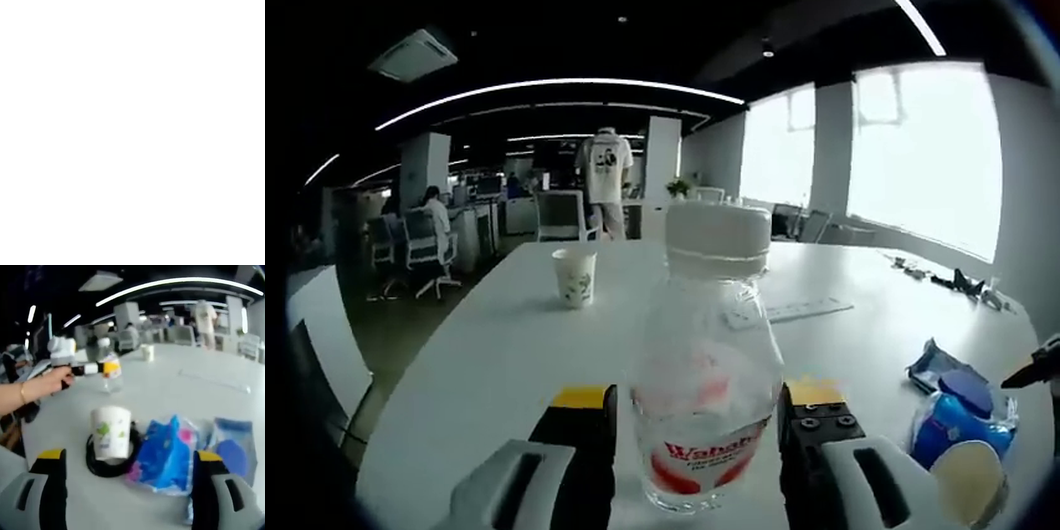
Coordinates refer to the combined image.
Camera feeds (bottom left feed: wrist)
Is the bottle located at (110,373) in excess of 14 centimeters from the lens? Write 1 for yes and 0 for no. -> 1
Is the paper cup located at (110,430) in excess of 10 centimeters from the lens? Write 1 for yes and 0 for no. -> 1
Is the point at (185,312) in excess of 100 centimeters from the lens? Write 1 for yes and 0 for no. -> 1
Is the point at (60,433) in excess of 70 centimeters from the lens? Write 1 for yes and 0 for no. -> 0
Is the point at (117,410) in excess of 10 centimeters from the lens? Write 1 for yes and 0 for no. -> 1
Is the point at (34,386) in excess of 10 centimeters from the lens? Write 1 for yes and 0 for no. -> 1
